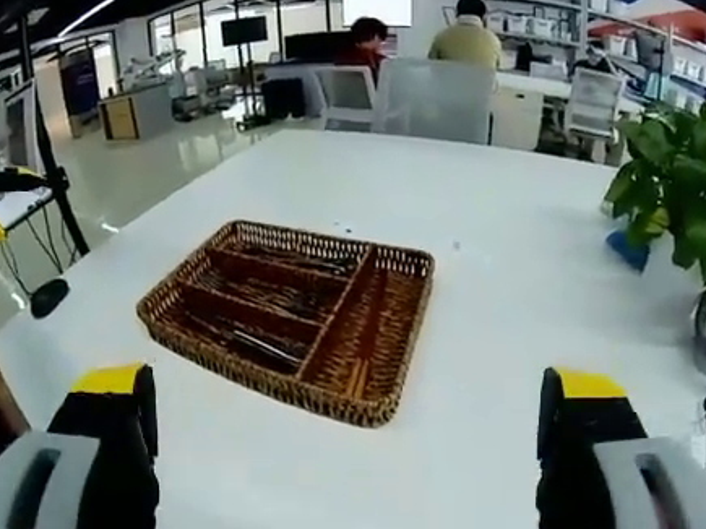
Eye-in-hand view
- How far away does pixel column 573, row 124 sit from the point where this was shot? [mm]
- 2181 millimetres
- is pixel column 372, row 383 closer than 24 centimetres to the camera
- no
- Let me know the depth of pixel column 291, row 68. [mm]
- 4049 millimetres
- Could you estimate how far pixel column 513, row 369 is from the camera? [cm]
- 38.3 centimetres
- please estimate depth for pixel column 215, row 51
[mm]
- 4888 millimetres
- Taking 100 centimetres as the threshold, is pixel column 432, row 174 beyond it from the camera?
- no
